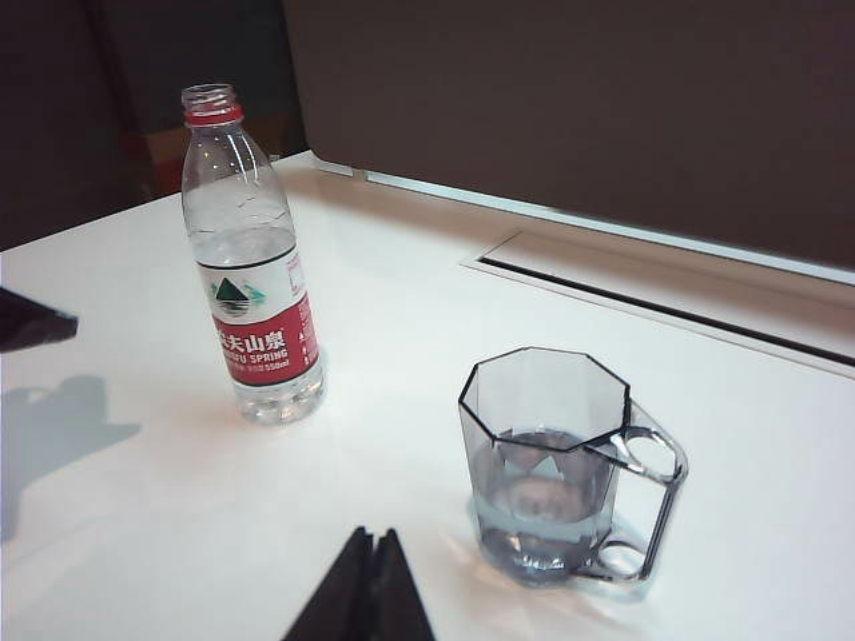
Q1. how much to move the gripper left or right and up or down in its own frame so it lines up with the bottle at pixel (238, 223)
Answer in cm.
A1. Left 11.3cm; down 5.9cm

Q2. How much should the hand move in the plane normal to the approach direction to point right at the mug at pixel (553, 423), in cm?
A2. Right 7.1cm; down 14.5cm

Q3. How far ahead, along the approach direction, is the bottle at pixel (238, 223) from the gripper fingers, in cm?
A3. 27.3cm

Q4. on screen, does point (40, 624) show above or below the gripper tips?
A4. Below

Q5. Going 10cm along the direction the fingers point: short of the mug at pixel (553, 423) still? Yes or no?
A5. Yes

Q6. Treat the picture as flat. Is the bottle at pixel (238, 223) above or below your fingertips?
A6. Above

